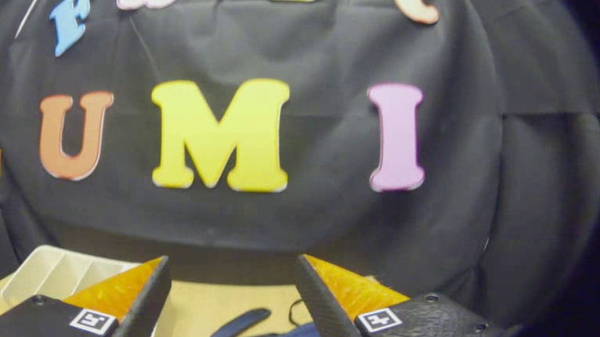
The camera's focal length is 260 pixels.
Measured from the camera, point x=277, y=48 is 0.613 m away.
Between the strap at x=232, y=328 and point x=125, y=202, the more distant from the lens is point x=125, y=202.
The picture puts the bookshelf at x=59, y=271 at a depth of 0.327 m.
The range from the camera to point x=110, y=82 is 0.553 m.
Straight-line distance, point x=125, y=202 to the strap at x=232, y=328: 0.480 m.
